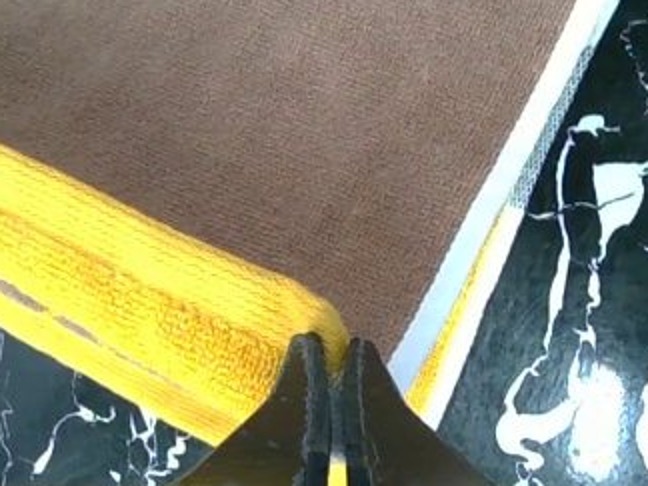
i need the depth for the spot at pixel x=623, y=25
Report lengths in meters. 0.200 meters
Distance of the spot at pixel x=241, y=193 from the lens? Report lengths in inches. 8.6 inches
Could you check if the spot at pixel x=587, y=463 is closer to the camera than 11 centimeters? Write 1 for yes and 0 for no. 0
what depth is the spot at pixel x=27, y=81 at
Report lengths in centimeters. 23.2 centimeters
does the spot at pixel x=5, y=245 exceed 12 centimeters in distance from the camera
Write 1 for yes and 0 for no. 1
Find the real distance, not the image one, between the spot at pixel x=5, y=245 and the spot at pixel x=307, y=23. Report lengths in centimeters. 9.9 centimeters
